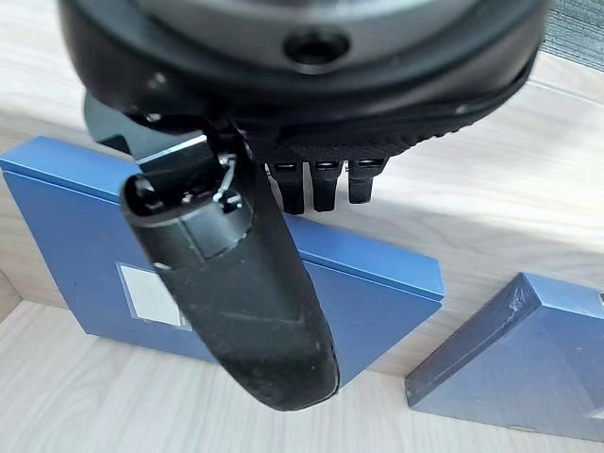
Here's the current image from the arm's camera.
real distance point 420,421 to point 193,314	378 millimeters
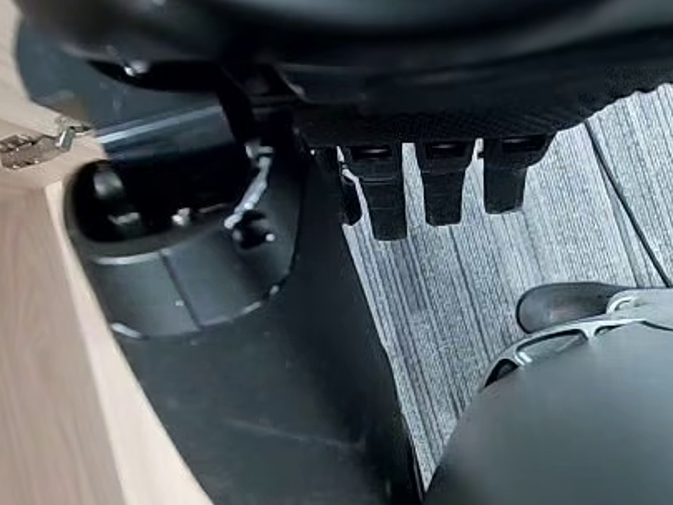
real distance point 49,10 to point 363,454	72 millimeters
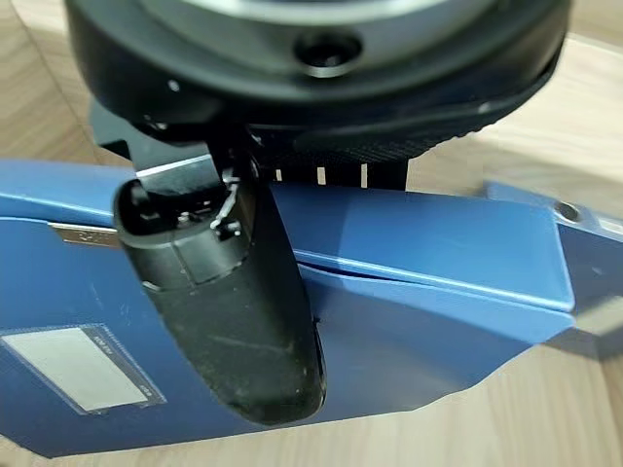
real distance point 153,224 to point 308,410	74 millimeters
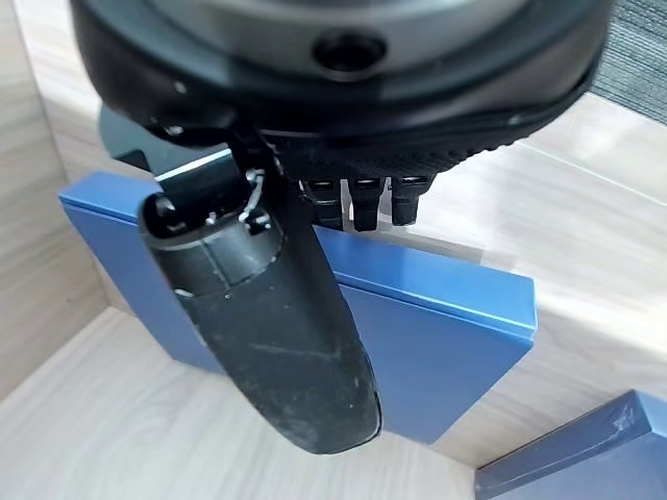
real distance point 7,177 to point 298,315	289 millimeters
